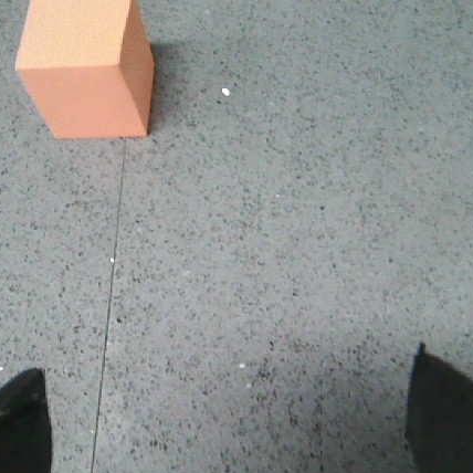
The forward offset of the orange cube from the gripper's fingertips along the tool axis is 22 cm.
The side-to-side move that centers the gripper on the orange cube is 8 cm to the left.
In this camera frame, the fingers aim at the orange cube once they move up.
